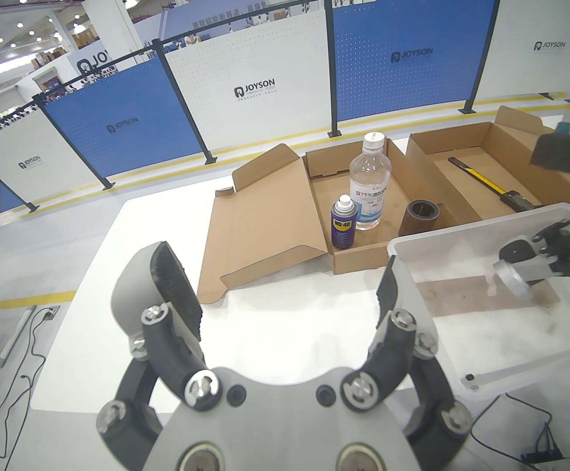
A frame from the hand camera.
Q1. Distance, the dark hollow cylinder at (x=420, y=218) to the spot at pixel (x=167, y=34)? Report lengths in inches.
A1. 117.9 inches.

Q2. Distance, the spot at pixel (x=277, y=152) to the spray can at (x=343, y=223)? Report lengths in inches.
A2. 11.3 inches.

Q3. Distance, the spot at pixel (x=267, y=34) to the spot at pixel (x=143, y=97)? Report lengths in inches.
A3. 53.4 inches.

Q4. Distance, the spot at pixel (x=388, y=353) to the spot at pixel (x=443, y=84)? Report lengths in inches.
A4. 118.2 inches.

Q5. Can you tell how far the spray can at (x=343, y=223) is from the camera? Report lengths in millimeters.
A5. 365 millimeters.

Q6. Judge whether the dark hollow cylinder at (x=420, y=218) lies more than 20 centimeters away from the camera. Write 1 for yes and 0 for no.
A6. 1

